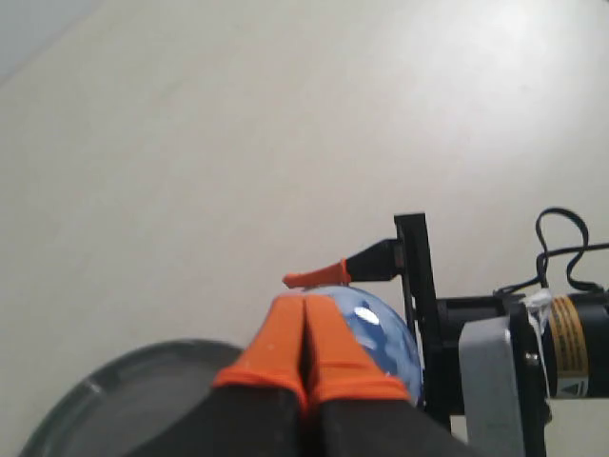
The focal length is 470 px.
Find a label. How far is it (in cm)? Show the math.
Location: (569, 351)
Opposite edges: (564, 296), (573, 397)
Apparent size = sqrt((573 - 564)**2 + (397 - 296)**2) = 101 px
Real size ~ 5.3 cm
Depth = focal length * real size / apparent size = 470 * 5.3 / 101 = 24.7 cm
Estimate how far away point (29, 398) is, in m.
0.384
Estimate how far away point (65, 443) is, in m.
0.366
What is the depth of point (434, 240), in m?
0.477
